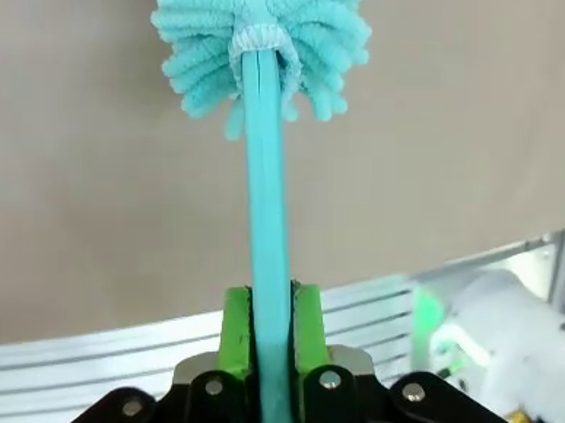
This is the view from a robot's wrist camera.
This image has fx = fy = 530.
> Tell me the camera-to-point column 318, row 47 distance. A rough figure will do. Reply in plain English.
The camera is 0.14 m from point column 318, row 47.
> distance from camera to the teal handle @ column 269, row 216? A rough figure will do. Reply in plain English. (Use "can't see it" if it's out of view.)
0.13 m or so.
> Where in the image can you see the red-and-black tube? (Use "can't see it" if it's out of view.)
can't see it
